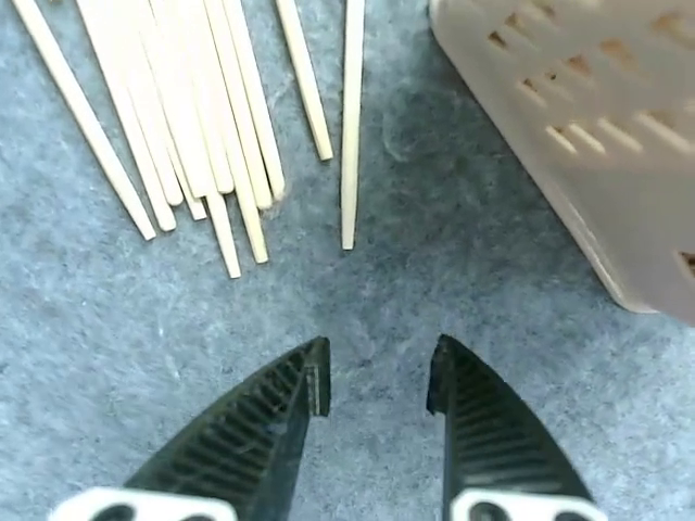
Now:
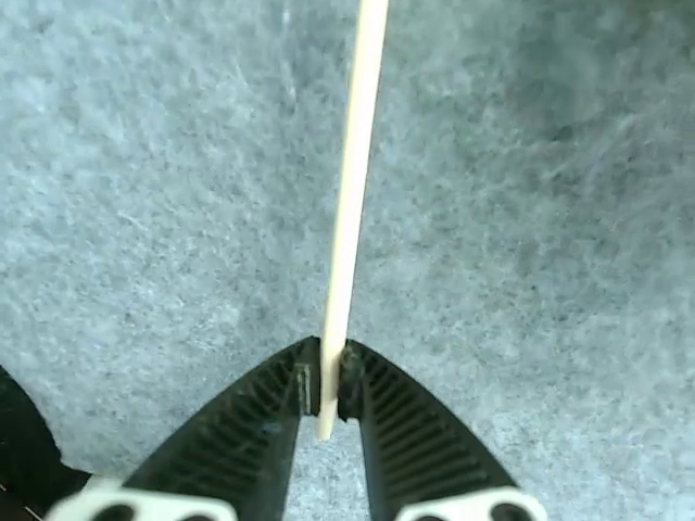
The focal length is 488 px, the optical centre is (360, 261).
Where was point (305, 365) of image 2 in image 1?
on the gripper
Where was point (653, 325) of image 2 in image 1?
hidden
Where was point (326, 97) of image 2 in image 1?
[199, 370]
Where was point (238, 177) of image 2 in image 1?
[149, 435]
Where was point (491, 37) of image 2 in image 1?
[298, 313]
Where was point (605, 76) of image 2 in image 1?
[379, 320]
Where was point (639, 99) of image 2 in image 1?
[407, 328]
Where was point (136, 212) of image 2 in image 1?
[80, 475]
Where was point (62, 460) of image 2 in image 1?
out of view
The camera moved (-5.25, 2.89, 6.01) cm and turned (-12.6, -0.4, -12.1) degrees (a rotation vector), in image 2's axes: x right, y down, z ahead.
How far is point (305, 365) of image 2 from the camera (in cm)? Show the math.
In image 1: it moves with the camera, so can't triangulate
Depth by eye ≈ 11.7 cm
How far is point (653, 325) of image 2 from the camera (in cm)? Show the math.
In image 1: hidden, so can't triangulate
Depth by eye ≈ 14.8 cm
